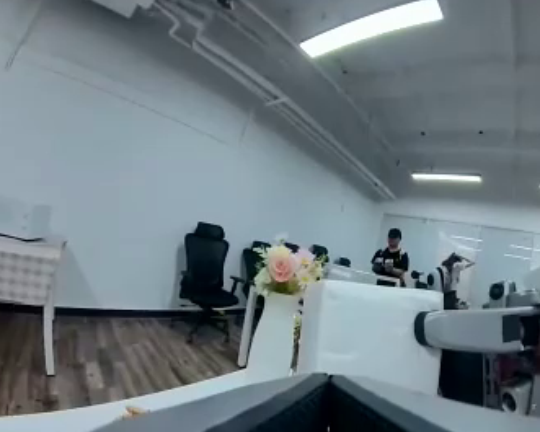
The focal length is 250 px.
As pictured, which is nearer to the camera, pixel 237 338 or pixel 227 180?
pixel 237 338

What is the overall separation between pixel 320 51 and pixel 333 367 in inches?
96.40

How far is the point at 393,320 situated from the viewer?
13.5 cm

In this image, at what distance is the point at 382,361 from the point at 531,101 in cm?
419.9

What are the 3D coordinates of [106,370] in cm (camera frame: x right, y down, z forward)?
(-121.7, 102.5, 145.0)

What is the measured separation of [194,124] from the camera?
2.827 metres

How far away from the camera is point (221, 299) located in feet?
7.971

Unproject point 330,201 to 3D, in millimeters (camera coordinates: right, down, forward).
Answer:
(1077, -284, 4388)

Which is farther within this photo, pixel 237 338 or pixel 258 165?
pixel 258 165

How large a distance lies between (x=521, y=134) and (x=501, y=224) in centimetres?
171.5

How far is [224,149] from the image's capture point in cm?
309.1

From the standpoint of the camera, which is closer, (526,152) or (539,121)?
(539,121)

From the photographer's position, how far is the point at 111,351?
1.712 meters

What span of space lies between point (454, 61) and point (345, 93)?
57.16 inches

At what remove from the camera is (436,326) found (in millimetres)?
121

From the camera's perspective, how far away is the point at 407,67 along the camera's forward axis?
276.3 cm

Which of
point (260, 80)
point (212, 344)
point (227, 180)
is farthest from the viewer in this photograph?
point (227, 180)

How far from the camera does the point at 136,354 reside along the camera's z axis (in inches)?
69.37

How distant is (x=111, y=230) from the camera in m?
2.331

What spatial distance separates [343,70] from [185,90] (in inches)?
85.36

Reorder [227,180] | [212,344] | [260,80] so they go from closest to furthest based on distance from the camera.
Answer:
[212,344] → [260,80] → [227,180]

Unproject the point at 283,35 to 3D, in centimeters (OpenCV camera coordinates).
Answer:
(5.0, -167.0, 208.5)

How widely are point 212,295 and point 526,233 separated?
521.3 centimetres
